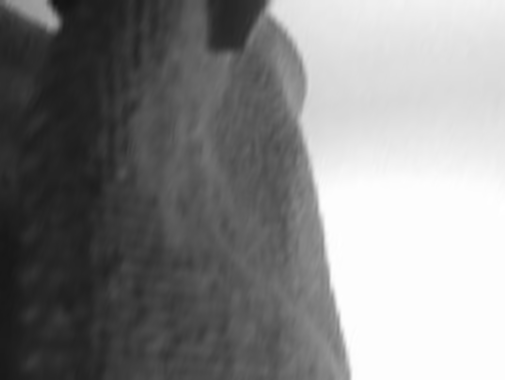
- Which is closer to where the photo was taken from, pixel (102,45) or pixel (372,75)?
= pixel (102,45)
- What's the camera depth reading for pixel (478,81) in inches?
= 9.7
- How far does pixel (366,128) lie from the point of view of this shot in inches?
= 9.8
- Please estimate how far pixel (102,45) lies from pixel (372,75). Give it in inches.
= 6.0
